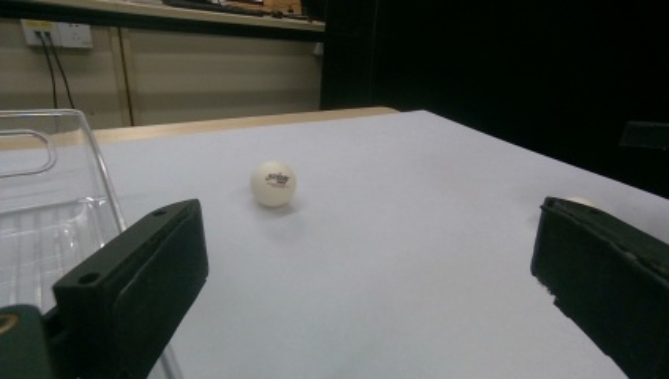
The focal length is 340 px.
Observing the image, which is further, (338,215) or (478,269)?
(338,215)

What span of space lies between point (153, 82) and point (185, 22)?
0.901 ft

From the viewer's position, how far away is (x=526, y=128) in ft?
2.947

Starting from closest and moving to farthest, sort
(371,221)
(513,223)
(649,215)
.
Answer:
(371,221) < (513,223) < (649,215)

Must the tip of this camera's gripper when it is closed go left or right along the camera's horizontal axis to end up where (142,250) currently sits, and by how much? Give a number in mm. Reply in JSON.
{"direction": "left", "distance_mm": 45}

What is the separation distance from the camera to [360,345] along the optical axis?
0.193m

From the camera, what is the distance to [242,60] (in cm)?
155.8

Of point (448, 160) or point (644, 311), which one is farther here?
point (448, 160)

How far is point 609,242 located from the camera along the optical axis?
0.209 feet

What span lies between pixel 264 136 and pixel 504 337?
1.134 feet

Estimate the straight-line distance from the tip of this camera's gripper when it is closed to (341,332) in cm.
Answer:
11.4

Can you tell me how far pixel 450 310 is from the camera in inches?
8.88

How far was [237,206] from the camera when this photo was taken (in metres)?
0.298

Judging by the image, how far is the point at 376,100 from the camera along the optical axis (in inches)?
54.90

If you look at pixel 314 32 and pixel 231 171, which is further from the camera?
pixel 314 32

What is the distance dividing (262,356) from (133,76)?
1.453 meters

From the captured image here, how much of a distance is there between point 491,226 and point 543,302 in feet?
0.317

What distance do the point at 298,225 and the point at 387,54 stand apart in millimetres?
1185

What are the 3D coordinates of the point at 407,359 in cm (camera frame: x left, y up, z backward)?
(-4.0, -9.4, -18.9)

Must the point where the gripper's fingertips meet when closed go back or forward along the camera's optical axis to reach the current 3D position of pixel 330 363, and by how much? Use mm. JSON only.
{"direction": "forward", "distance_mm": 66}

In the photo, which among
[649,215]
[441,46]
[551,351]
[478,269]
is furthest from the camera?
[441,46]

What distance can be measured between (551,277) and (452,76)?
1.108m

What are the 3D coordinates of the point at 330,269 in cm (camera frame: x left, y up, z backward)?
(0.3, -5.6, -24.4)

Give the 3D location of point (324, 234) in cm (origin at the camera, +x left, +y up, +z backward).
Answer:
(0.9, -3.6, -28.0)

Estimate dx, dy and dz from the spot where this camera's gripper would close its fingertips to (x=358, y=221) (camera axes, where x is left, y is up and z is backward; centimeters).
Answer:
(-1.2, -2.1, -19.1)

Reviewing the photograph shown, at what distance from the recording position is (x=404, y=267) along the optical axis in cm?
25.8

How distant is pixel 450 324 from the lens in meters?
0.215
